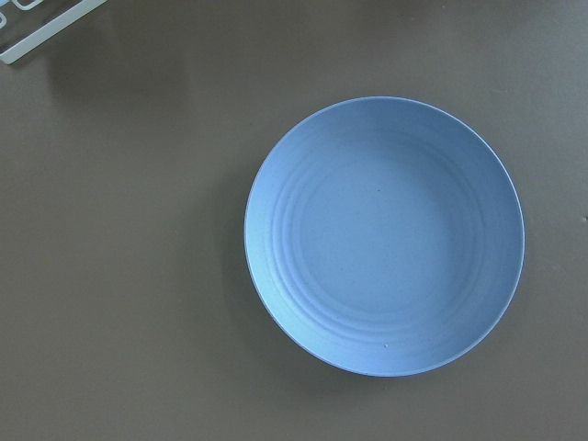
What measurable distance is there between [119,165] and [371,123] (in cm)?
22.4

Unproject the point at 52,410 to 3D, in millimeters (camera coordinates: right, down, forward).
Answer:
(-199, 154, 350)

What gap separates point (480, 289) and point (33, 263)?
379mm

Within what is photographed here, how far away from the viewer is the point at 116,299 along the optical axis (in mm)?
362

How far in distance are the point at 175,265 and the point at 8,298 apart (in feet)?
0.471

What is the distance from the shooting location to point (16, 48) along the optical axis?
38.2 cm

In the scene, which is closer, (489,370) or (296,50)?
(489,370)

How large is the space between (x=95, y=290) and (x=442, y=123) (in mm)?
328

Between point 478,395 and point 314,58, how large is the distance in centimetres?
32.5

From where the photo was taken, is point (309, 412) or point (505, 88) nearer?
point (309, 412)

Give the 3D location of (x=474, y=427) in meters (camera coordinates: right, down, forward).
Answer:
(0.148, 0.168, 0.351)

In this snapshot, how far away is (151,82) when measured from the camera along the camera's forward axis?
1.269 feet

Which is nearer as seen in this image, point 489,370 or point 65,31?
point 489,370

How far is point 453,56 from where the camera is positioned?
0.392 meters

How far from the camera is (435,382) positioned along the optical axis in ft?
1.166

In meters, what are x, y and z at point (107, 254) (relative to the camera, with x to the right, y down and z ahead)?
(-0.160, 0.027, 0.367)

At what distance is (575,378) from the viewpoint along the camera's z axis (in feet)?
1.167

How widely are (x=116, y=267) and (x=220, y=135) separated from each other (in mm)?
146

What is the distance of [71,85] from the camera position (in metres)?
0.386

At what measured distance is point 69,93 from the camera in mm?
385

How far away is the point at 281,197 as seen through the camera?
367mm
